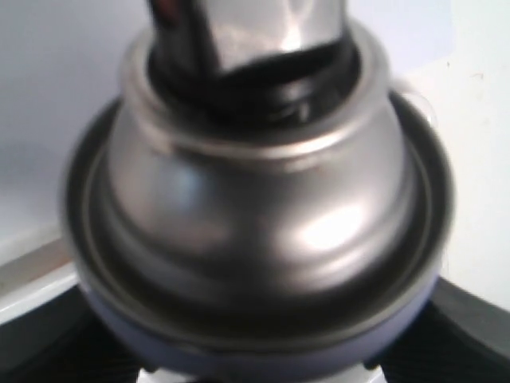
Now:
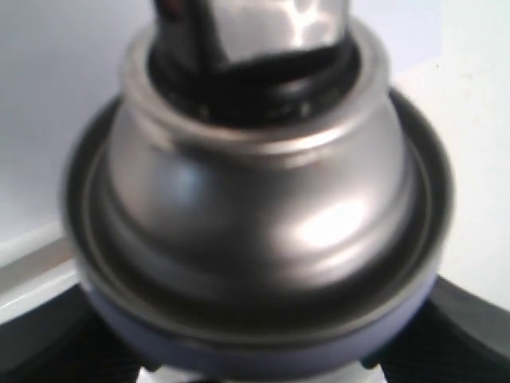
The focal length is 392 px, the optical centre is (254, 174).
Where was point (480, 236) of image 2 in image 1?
[488, 251]
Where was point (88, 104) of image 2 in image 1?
[96, 108]
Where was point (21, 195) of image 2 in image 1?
[22, 203]
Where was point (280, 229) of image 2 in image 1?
moved
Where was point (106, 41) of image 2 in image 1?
[118, 42]
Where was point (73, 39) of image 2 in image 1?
[83, 38]
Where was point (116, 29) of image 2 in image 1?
[129, 29]
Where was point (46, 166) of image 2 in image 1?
[50, 172]
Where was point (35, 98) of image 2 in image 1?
[41, 100]
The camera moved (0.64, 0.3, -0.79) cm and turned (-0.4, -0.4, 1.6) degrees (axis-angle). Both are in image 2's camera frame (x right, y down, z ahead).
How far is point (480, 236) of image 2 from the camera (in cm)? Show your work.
Match in image 1: (488, 251)
Lens distortion: small
With the camera's turn undone = (488, 251) rotated by (0.4, 0.4, -1.6) degrees = (493, 242)
Shift in x = 493 - 480 = 13 px
Pixels from centre = 493 - 254 = 239 px
Depth = (focal length · move right - pixels from centre · move ahead) / shift = (392 · 0.64 - 239 · (-0.79)) / 13 = (250.88 - (-188.81)) / 13 = 439.69 / 13 = 33.8 cm
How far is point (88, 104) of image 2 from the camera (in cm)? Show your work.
Match in image 1: (96, 108)
Lens distortion: small
With the camera's turn undone = (96, 108) rotated by (0.4, 0.4, -1.6) degrees = (97, 110)
Shift in x = 97 - 88 = 9 px, too small to triangulate
Depth ≈ 14.0 cm
